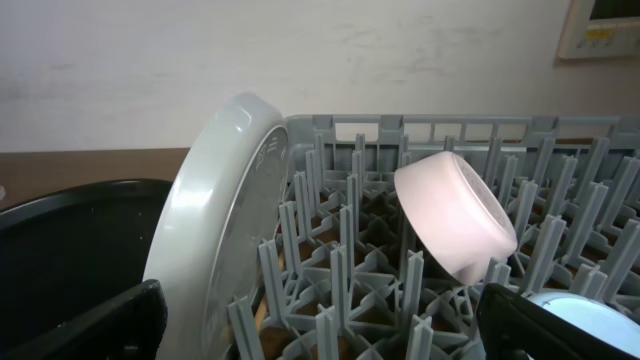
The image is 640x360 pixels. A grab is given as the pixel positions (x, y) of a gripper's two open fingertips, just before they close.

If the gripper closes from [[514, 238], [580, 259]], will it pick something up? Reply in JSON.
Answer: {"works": true}

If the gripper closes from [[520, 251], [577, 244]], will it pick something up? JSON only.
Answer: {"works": true}

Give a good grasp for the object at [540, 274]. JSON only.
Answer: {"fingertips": [[525, 243], [569, 252]]}

